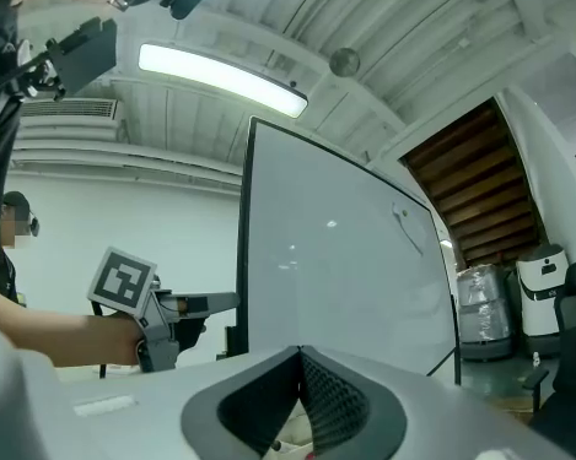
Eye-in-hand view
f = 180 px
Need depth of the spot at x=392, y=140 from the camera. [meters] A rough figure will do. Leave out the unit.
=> 1.7
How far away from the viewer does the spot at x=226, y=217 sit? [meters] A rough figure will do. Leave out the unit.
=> 2.2
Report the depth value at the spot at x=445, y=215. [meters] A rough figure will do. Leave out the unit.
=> 2.2
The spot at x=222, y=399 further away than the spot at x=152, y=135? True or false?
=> false
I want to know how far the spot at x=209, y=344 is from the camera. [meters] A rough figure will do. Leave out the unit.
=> 1.5
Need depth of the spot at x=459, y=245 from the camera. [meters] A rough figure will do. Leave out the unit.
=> 2.3
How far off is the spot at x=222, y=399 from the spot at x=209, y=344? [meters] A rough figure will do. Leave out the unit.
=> 1.9
